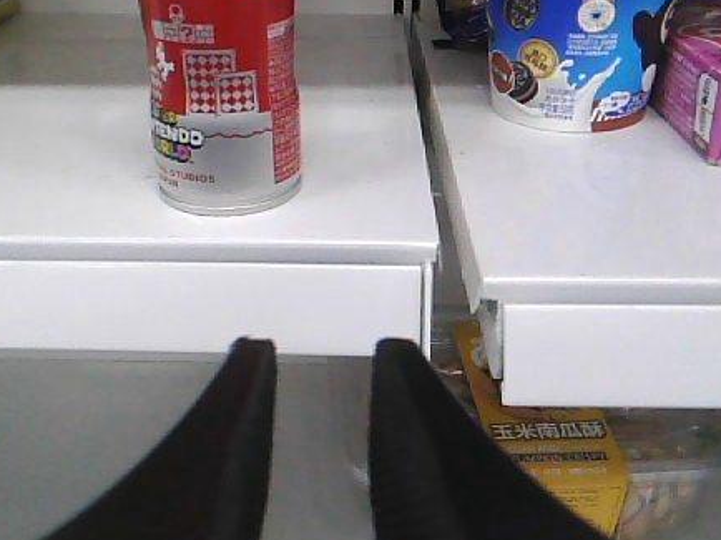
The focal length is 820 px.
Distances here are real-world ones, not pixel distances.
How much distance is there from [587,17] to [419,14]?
25.8 centimetres

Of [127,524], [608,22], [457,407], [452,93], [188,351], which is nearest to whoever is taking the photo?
[127,524]

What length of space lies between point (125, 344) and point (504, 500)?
0.202 m

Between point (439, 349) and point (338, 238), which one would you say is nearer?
point (338, 238)

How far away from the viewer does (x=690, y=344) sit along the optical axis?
0.771ft

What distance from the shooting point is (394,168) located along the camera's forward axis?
316mm

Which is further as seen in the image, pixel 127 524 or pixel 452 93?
pixel 452 93

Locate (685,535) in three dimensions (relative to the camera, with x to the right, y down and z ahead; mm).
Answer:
(203, 165, 550)

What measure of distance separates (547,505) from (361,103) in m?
0.322

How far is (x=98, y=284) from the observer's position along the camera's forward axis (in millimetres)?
257

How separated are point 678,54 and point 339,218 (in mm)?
167

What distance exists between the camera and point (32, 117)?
0.370m

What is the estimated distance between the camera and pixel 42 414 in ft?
2.151

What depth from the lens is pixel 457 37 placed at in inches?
18.23

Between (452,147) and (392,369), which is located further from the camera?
(452,147)

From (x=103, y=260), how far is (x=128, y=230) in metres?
0.014

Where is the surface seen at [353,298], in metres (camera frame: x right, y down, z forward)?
(-0.002, 0.009, 0.257)

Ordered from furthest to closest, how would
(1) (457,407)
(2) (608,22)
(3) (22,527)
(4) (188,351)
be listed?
1. (3) (22,527)
2. (2) (608,22)
3. (4) (188,351)
4. (1) (457,407)

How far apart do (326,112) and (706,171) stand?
0.532 feet

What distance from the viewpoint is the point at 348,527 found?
1.824ft

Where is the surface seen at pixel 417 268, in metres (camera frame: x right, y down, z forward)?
(0.018, -0.001, 0.256)

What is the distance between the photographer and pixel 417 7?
0.565 metres

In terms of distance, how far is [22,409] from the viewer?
662 millimetres
